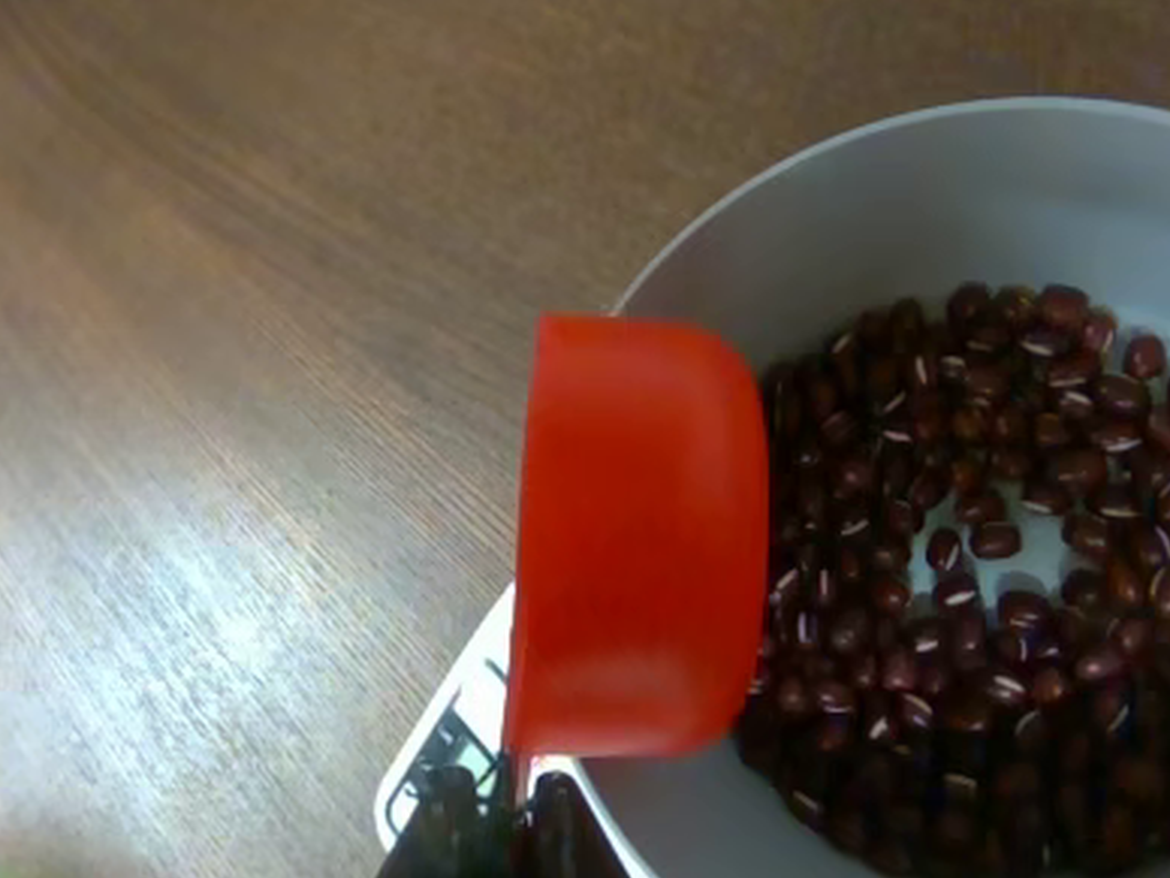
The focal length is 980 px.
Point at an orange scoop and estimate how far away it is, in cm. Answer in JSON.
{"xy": [643, 457], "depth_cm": 10.9}
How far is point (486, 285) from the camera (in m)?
0.286
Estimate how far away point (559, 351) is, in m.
0.116
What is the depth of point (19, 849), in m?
0.360
